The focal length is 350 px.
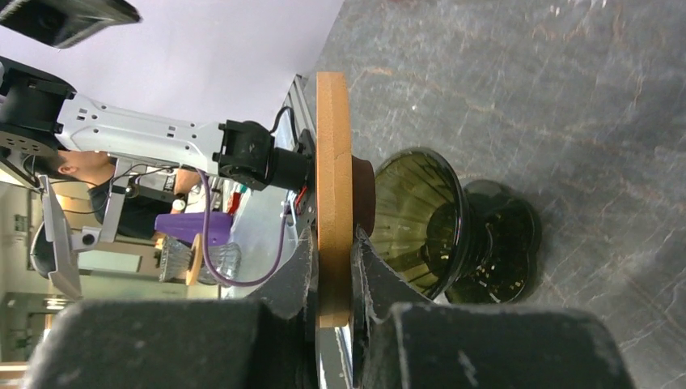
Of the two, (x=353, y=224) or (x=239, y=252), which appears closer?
(x=353, y=224)

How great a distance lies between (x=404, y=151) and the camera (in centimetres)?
23.1

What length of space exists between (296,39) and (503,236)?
64.0cm

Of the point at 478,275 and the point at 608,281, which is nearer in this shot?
the point at 608,281

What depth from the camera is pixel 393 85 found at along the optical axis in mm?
417

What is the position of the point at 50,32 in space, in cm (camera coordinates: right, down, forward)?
(-14.1, -7.9, 16.8)

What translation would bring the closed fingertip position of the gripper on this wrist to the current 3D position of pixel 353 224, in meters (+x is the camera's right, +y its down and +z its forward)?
(0.007, -0.005, -0.009)

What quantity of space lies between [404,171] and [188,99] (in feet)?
2.200

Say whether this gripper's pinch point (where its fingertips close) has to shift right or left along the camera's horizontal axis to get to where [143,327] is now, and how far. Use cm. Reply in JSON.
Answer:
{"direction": "left", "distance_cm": 1.7}

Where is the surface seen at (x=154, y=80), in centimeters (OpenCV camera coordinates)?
(-38.8, -23.8, 71.9)

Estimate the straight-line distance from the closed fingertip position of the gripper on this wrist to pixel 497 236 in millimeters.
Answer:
146

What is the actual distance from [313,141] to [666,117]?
47.9cm

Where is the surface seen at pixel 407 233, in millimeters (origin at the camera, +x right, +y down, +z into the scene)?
(49, 28, 259)

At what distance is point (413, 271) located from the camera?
24.6 centimetres

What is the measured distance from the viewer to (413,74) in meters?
0.386

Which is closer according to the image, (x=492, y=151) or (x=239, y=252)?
(x=492, y=151)

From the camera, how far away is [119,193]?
2.675 ft

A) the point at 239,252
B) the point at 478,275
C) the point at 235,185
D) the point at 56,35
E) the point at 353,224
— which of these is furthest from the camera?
the point at 235,185

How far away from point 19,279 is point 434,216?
5.095m

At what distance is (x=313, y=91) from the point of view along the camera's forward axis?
0.662m

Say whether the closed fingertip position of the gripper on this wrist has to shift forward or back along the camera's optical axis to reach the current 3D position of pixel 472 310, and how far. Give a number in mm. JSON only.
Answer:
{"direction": "back", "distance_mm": 116}

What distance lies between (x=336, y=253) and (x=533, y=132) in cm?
19.8

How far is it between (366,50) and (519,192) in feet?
1.125

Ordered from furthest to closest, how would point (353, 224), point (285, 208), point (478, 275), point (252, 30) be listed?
point (252, 30), point (285, 208), point (478, 275), point (353, 224)

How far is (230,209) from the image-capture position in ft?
3.390

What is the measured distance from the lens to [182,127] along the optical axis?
1.553ft

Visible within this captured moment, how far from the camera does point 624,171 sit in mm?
189
